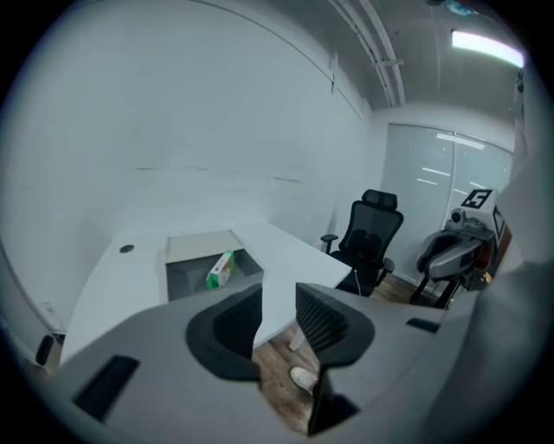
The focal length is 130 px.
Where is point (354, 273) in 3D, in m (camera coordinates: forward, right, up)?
(0.910, 0.605, -0.416)

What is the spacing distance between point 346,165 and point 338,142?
304 millimetres

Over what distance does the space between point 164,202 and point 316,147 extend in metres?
1.037

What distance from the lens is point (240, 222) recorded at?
28.47 inches

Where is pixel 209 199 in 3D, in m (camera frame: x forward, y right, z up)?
(0.577, -0.330, 0.102)

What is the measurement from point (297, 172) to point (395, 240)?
181.9cm

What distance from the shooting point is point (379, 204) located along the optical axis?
1.028 m

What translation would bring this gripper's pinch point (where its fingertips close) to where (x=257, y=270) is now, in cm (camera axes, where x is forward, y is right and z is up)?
(22.9, -6.4, -7.9)

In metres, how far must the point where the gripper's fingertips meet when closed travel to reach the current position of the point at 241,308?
0.047

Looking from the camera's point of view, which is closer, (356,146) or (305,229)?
(305,229)

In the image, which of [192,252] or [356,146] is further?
[356,146]

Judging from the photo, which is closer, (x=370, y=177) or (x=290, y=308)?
(x=290, y=308)

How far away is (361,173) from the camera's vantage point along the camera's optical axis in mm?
1609

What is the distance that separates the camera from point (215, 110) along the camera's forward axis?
1.490ft

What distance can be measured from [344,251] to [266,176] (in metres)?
1.035

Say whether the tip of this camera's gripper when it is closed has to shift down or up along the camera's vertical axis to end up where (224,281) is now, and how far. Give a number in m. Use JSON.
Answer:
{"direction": "down", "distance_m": 0.099}

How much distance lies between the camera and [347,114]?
1053 millimetres

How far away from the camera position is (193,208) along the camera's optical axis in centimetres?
54.2

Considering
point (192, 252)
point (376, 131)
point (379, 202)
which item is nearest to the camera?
point (192, 252)

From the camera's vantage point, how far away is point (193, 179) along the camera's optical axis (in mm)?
505

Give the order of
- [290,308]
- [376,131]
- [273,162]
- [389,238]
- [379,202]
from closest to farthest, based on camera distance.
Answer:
[290,308] → [273,162] → [389,238] → [379,202] → [376,131]

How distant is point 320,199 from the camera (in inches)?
45.06

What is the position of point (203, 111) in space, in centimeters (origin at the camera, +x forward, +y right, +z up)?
(42.5, -32.5, 48.1)

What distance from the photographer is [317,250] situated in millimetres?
576

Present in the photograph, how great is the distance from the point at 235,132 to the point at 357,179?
1.622m

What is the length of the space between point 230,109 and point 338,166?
1085mm

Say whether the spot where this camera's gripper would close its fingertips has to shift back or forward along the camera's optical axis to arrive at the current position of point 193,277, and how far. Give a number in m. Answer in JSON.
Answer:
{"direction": "forward", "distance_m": 0.197}
